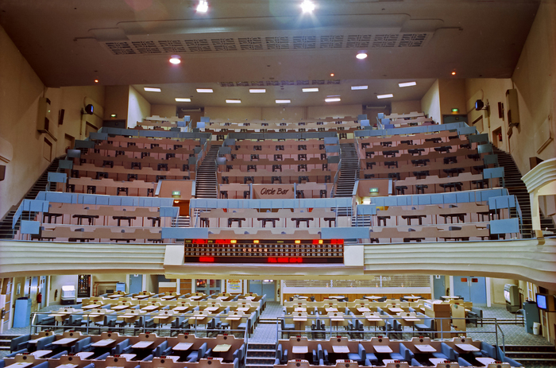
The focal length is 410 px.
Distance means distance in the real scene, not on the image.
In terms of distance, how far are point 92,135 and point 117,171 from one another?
397 centimetres

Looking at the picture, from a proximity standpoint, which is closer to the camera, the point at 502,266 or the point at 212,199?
the point at 502,266

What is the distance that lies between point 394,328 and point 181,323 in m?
5.80

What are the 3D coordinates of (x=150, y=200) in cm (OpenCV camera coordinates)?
(-464, 61, 1491)

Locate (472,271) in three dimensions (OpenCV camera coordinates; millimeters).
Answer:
(4991, 2245, 10516)

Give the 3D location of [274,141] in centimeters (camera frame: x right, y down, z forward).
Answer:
(-19, -226, 2200)

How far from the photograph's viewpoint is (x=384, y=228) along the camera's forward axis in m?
12.3

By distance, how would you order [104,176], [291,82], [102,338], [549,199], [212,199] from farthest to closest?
1. [291,82]
2. [104,176]
3. [212,199]
4. [549,199]
5. [102,338]

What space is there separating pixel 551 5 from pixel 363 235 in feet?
26.3

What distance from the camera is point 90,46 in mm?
13578

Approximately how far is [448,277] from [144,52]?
49.7 ft

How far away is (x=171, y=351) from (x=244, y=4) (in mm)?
9191

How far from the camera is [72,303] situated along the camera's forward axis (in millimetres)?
17719

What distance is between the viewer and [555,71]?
11016 millimetres

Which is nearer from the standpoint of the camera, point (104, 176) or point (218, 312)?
point (218, 312)

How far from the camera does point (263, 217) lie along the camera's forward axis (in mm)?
13844

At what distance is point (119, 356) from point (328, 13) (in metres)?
10.2

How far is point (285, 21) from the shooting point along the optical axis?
12148mm

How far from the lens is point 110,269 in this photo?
1184cm

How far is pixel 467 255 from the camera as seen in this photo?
35.2 ft

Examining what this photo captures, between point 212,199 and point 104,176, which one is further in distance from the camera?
point 104,176

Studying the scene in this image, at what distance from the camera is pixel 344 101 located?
27.8 m

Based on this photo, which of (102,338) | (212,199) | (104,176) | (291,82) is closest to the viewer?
(102,338)
